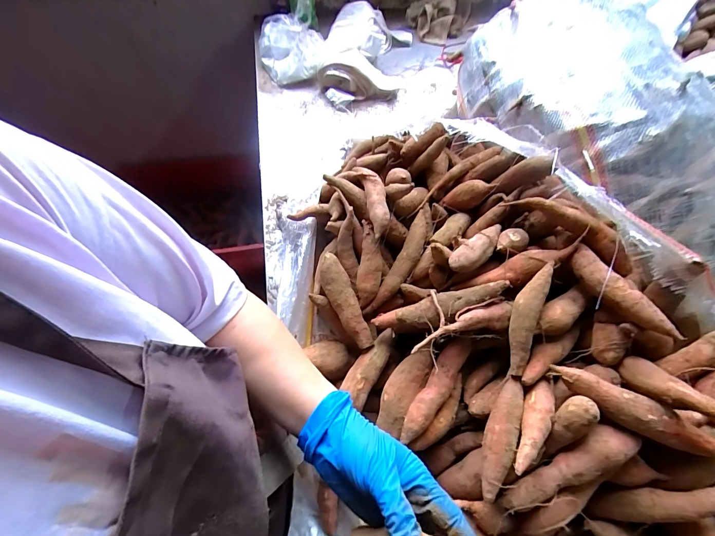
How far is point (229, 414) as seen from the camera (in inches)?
8.92

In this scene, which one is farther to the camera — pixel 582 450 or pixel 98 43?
pixel 98 43

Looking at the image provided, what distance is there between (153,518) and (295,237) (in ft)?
1.23

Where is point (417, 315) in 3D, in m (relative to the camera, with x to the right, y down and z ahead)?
(0.071, 0.056, 0.388)

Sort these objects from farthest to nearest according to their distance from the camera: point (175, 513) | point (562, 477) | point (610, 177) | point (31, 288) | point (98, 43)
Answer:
1. point (98, 43)
2. point (610, 177)
3. point (562, 477)
4. point (175, 513)
5. point (31, 288)

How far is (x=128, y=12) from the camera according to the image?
0.91m

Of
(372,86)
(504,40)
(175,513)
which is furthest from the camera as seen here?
(372,86)

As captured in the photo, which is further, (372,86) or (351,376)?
(372,86)

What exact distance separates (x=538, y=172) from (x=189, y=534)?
18.55 inches

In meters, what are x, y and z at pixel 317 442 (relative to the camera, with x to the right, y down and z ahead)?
(-0.035, 0.155, 0.293)

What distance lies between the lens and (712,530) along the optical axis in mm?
334

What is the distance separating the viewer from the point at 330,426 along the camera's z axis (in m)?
0.29

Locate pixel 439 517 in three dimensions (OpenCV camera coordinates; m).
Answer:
(0.064, 0.194, 0.257)

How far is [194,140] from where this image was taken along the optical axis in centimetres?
121.1

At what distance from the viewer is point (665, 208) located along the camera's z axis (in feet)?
1.38

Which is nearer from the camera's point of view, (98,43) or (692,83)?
(692,83)

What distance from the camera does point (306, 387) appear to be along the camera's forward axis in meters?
0.31

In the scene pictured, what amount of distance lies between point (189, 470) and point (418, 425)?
0.24 m

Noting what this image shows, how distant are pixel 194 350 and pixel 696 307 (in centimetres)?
53.9

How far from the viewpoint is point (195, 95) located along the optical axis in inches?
42.68

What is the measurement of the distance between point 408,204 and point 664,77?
0.40m

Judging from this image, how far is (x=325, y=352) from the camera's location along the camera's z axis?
443mm

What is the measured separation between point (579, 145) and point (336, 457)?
19.49 inches
